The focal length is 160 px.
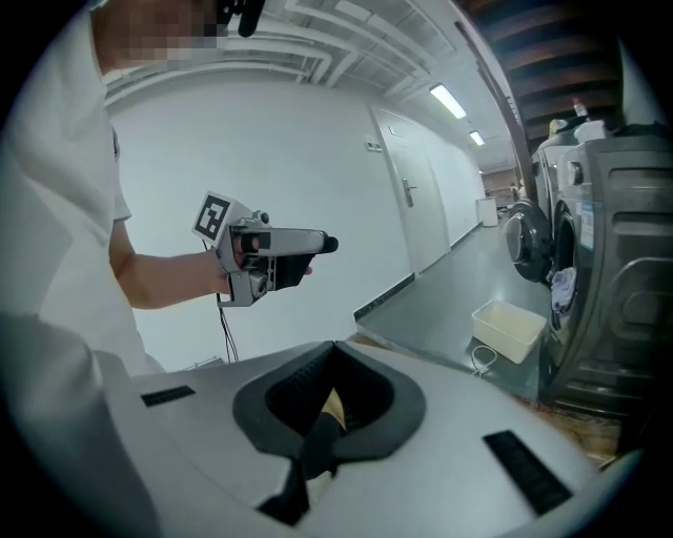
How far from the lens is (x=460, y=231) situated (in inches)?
100.55

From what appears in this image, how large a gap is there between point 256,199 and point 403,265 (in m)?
1.457

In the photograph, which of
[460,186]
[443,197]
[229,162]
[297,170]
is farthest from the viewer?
[460,186]

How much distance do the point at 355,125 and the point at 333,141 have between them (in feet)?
1.347

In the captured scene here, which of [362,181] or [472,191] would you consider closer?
[362,181]

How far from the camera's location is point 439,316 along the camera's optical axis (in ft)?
3.281

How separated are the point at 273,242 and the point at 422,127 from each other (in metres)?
3.247

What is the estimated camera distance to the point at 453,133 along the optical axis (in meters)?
2.928

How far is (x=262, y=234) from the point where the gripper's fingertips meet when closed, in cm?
13.7

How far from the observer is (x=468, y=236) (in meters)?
2.746

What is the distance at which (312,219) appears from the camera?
42.35 inches

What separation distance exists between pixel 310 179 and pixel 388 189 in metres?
0.837

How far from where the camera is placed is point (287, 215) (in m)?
0.985

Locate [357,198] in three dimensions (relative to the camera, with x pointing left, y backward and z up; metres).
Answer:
(-0.158, -1.275, 0.559)

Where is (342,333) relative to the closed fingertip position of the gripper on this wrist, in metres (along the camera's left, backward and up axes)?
(-0.039, -1.102, -0.504)

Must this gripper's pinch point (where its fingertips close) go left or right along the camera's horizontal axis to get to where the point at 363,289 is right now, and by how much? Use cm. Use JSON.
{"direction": "right", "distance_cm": 21.7}

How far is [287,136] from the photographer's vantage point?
0.950 metres

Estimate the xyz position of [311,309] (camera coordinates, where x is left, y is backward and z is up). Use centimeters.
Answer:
(18.5, -107.5, -31.7)

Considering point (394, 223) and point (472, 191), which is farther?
point (472, 191)

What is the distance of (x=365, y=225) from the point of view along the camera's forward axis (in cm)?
132.3

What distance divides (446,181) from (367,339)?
287.2cm

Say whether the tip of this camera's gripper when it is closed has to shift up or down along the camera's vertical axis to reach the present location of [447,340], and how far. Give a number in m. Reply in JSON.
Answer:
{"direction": "down", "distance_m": 0.403}

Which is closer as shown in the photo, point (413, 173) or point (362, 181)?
point (362, 181)

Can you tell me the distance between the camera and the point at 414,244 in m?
1.712

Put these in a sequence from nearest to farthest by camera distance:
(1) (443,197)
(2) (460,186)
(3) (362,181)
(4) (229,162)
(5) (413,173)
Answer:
(4) (229,162) < (3) (362,181) < (5) (413,173) < (1) (443,197) < (2) (460,186)

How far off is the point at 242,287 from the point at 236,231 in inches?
2.87

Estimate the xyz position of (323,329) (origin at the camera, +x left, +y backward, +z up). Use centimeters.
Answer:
(11.1, -112.0, -48.4)
